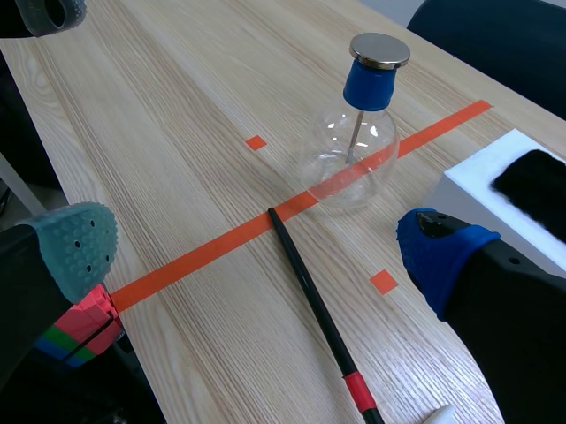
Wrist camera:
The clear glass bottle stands 16 cm high.
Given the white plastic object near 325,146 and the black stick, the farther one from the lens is the white plastic object.
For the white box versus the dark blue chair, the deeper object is the dark blue chair.
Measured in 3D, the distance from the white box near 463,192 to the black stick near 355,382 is 18 cm.
